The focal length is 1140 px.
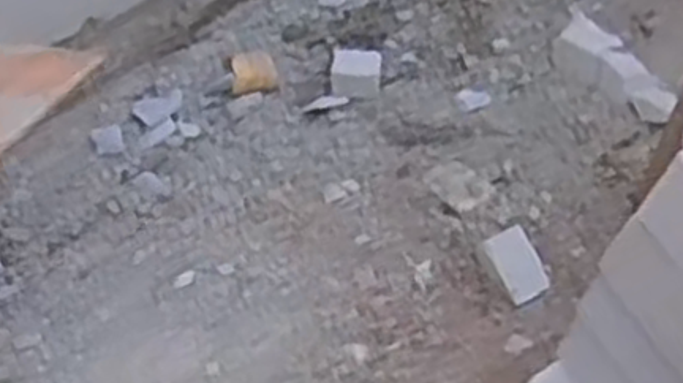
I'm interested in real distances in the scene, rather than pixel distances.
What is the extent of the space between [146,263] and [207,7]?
496 millimetres

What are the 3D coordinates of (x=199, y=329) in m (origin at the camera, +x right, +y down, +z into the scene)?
(-0.201, 0.197, 1.609)

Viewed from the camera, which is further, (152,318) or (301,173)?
(301,173)

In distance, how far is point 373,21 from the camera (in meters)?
2.05

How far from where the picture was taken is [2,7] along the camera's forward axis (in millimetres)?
1582

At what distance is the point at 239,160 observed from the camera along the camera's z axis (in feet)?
5.93

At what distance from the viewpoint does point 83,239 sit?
1.70 meters

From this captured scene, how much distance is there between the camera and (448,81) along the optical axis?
6.458ft

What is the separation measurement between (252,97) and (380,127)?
217mm

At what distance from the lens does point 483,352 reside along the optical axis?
5.276 feet

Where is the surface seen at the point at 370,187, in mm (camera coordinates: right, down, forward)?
(44, -6, 1788)

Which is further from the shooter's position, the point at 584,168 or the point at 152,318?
the point at 584,168

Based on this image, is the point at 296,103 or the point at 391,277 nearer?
the point at 391,277

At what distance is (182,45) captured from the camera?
6.345ft

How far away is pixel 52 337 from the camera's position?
1585 mm

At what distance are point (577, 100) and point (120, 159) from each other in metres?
0.77

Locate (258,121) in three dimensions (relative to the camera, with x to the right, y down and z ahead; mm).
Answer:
(-136, -115, 1862)

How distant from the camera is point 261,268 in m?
1.68

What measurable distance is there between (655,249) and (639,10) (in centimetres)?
141.2

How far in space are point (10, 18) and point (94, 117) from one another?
27.6 cm

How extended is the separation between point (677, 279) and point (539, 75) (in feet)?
4.14
